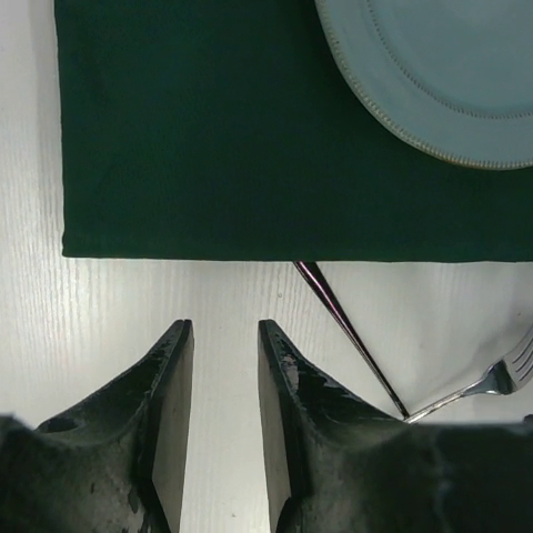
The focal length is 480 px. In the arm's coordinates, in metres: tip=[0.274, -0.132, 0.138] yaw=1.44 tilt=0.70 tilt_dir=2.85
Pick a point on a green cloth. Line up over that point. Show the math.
Green cloth: pixel (234, 161)
Going straight down, the gripper lands at: (197, 260)
Offset right in the image ≈ 0.021 m
Offset up in the image ≈ 0.053 m
Image right, in the arm's axes = (cos(yaw), sin(yaw)) = (cos(1.44), sin(1.44)) = (0.130, 0.991)
Image up, in the arm's axes = (-sin(yaw), cos(yaw)) = (-0.991, 0.130)
Move = offset right × image right + offset up × image up = 0.021 × (0.130, 0.991) + 0.053 × (-0.991, 0.130) = (-0.050, 0.028) m
Goal = tip + move = (0.274, -0.132) + (-0.050, 0.028) = (0.224, -0.104) m
Length of the move = √((-0.050)² + 0.028²) = 0.057 m
Already lined up (within 0.02 m)? 0.057 ≥ 0.02, so no
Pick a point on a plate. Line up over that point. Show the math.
Plate: pixel (499, 82)
Going straight down, the gripper lands at: (197, 260)
Offset right in the image ≈ 0.166 m
Offset up in the image ≈ 0.094 m
Image right, in the arm's axes = (cos(yaw), sin(yaw)) = (cos(1.44), sin(1.44)) = (0.130, 0.991)
Image up, in the arm's axes = (-sin(yaw), cos(yaw)) = (-0.991, 0.130)
Move = offset right × image right + offset up × image up = 0.166 × (0.130, 0.991) + 0.094 × (-0.991, 0.130) = (-0.072, 0.177) m
Goal = tip + move = (0.274, -0.132) + (-0.072, 0.177) = (0.202, 0.045) m
Length of the move = √((-0.072)² + 0.177²) = 0.191 m
Already lined up (within 0.02 m)? 0.191 ≥ 0.02, so no
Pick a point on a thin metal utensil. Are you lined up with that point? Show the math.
Thin metal utensil: pixel (509, 374)
Going straight down, the gripper lands at: (197, 260)
Offset right in the image ≈ 0.206 m
Offset up in the image ≈ -0.087 m
Image right, in the arm's axes = (cos(yaw), sin(yaw)) = (cos(1.44), sin(1.44)) = (0.130, 0.991)
Image up, in the arm's axes = (-sin(yaw), cos(yaw)) = (-0.991, 0.130)
Move = offset right × image right + offset up × image up = 0.206 × (0.130, 0.991) + (-0.087) × (-0.991, 0.130) = (0.113, 0.193) m
Goal = tip + move = (0.274, -0.132) + (0.113, 0.193) = (0.387, 0.061) m
Length of the move = √(0.113² + 0.193²) = 0.224 m
Lined up (within 0.02 m)? 0.224 ≥ 0.02, so no
